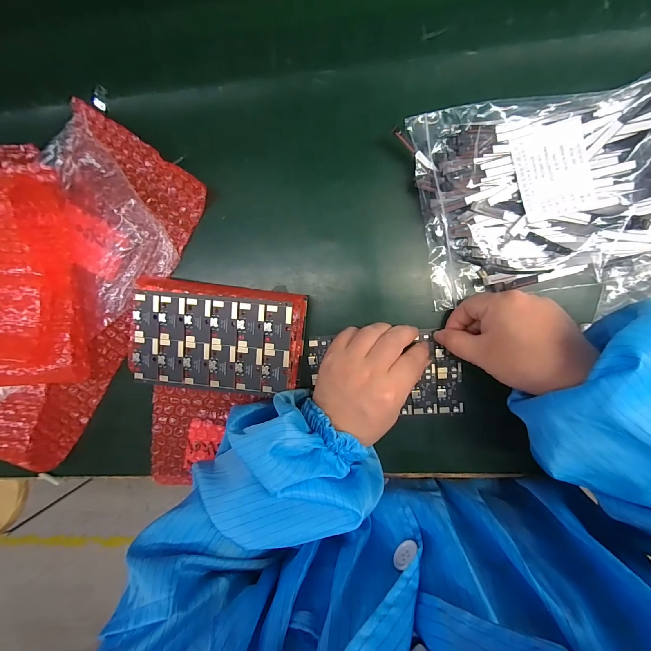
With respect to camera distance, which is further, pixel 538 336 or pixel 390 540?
pixel 390 540

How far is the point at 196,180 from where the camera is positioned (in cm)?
26.9

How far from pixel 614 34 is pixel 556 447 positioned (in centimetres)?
30.7

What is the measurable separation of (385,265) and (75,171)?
291mm

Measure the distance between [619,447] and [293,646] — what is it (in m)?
0.202

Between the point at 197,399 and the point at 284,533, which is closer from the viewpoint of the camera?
the point at 284,533

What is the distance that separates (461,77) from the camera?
240mm

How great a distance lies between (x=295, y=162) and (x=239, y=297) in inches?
5.11

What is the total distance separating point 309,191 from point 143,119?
154 mm

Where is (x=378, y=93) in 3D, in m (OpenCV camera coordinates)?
(0.044, -0.189, 0.252)

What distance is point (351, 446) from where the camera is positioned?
229 millimetres

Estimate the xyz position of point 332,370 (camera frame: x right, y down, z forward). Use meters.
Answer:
(0.006, 0.036, 0.243)

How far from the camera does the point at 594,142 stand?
231mm

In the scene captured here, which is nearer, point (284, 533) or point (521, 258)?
point (284, 533)

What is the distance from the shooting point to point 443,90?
0.800 feet

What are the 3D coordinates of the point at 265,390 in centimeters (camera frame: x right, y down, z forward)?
(-4.9, 5.4, 26.1)

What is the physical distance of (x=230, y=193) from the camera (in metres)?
0.282

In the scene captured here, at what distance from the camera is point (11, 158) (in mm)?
294

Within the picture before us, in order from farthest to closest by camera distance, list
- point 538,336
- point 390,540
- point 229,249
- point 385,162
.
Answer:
point 229,249 → point 385,162 → point 390,540 → point 538,336

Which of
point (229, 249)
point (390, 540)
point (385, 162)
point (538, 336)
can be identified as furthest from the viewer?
point (229, 249)

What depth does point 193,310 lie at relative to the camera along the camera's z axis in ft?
0.856

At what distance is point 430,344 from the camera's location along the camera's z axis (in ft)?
0.881

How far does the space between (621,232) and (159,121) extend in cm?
38.5
